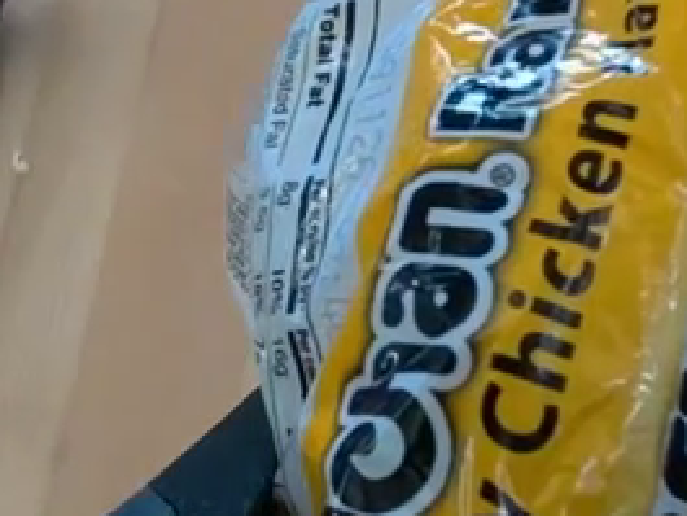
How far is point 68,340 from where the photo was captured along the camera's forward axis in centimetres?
23.3

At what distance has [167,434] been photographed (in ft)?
0.736

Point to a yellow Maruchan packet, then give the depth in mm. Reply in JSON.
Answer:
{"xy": [496, 237], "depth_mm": 64}

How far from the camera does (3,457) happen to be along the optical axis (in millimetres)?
228

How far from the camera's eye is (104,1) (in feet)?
0.837

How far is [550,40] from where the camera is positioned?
0.069 meters

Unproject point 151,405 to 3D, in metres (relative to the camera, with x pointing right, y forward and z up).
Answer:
(-0.052, 0.226, -0.040)

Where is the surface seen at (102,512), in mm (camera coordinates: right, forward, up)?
(-64, 222, -68)

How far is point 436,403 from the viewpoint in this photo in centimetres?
6.2

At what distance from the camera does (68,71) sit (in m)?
0.251

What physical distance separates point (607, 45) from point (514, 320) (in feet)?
0.077

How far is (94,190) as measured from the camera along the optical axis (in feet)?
0.794

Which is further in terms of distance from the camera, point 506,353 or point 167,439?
point 167,439

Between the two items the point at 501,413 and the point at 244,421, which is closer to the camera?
the point at 501,413

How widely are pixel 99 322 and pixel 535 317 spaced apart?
0.191 m

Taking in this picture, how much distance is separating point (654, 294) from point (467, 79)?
0.023 metres

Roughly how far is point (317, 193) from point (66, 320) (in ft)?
0.571

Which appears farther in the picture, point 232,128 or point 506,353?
point 232,128
